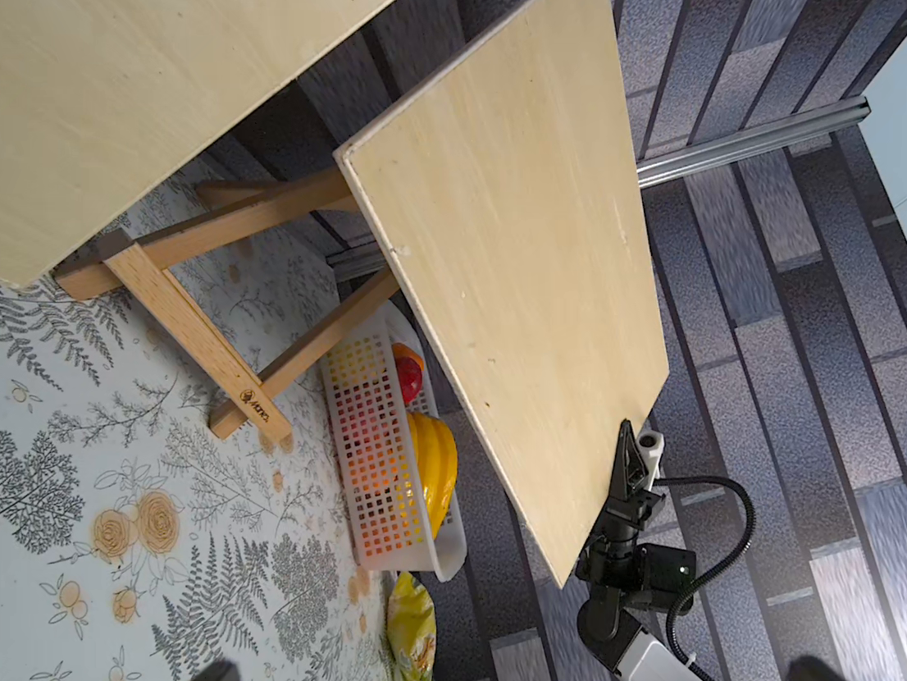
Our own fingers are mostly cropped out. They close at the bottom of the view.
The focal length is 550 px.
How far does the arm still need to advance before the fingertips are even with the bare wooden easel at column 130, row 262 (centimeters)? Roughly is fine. Approximately 26 cm.
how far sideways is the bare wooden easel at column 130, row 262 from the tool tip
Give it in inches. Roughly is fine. 9 in left.
